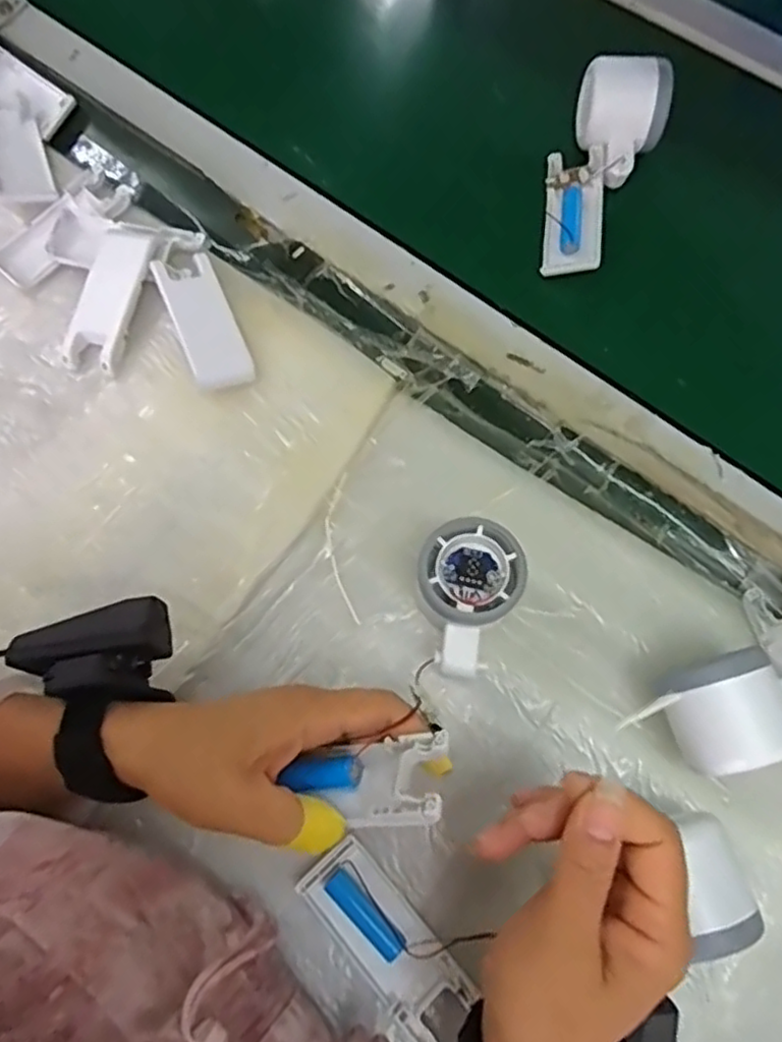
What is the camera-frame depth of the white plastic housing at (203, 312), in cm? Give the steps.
Opposite edges: (178, 252), (235, 387)
Physical span across the view ≈ 9.6 cm
Span in pixels = √((235 − 178)² + (387 − 252)²) = 147 px
Focal length ≈ 670 px
Depth = focal length × physical span ÷ span in pixels = 670 × 9.6 ÷ 147 = 43.8 cm
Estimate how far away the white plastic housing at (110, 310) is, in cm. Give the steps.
Opposite edges: (120, 228), (74, 368)
Physical span across the view ≈ 9.8 cm
Span in pixels = √((120 − 74)² + (368 − 228)²) = 147 px
Depth = focal length × physical span ÷ span in pixels = 670 × 9.8 ÷ 147 = 44.7 cm
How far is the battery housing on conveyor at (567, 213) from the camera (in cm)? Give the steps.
Opposite edges: (560, 153), (554, 277)
Physical span across the view ≈ 8.9 cm
Span in pixels = √((560 − 554)² + (277 − 153)²) = 124 px
Depth = focal length × physical span ÷ span in pixels = 670 × 8.9 ÷ 124 = 48.1 cm
